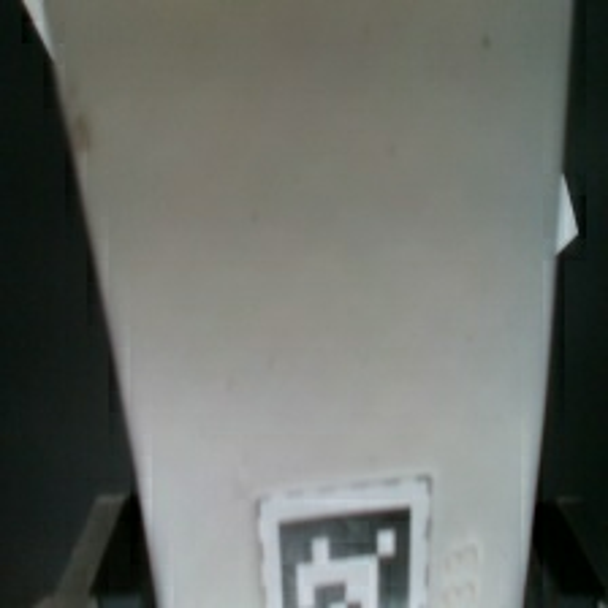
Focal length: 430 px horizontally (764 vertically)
[request] Checking: how far is point <587, 202> from my camera right now? Measure in centimetres. Answer in JSON.
[reply] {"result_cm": 23.3}
[request] How far is point <9, 245> from me, looking through this camera? Measure in centimetres. Answer in JSON.
[reply] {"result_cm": 22.5}
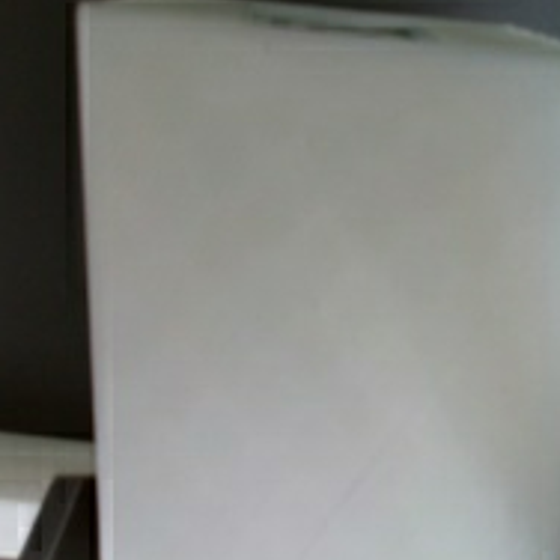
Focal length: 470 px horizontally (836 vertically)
[request] Checking: how far is point <19, 436> from my camera right now? Measure in centimetres. Answer in JSON.
[reply] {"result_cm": 25.9}
[request] How far is point <7, 314> from me, looking through this camera? Measure in centimetres. Answer in JSON.
[reply] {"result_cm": 24.0}
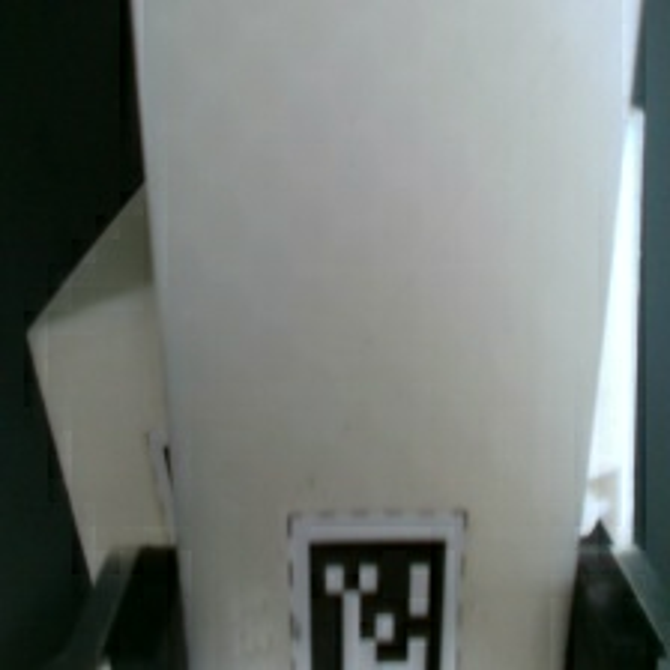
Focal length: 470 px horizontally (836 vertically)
[request] Checking: how far is point <10, 118> from my camera right now? Measure in centimetres. Answer in JSON.
[reply] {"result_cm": 20.2}
[request] How far is point <7, 512> from me, looking through this camera? Measure in centimetres. Answer in JSON.
[reply] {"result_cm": 23.3}
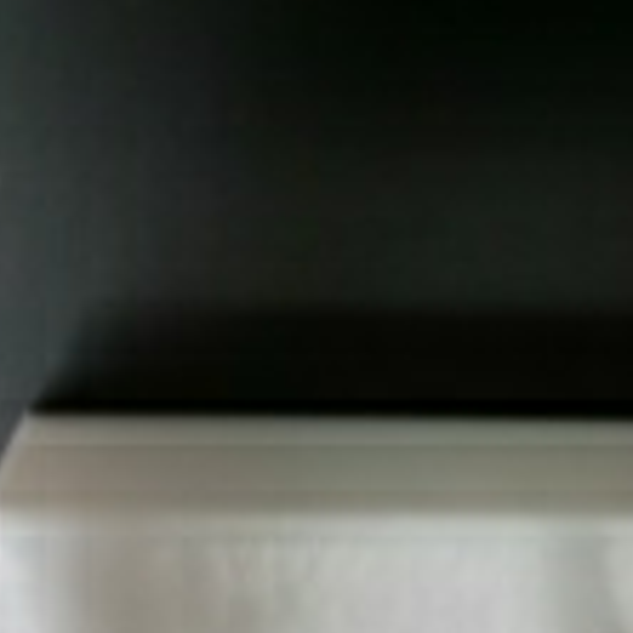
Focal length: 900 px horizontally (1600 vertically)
[request] Checking: how far is point <270, 105> from my camera right now? Measure in centimetres. Answer in JSON.
[reply] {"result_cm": 9.5}
[request] How far is point <270, 42> from me, looking through this camera? Measure in centimetres. Answer in JSON.
[reply] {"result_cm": 9.4}
